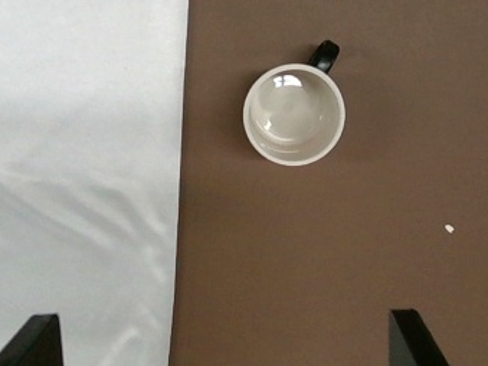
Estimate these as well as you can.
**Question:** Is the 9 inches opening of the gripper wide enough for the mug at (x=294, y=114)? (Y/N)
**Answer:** Y

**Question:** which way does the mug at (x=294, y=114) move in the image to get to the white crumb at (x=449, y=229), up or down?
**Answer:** down

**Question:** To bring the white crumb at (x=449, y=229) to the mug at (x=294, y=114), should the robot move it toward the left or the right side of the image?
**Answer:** left

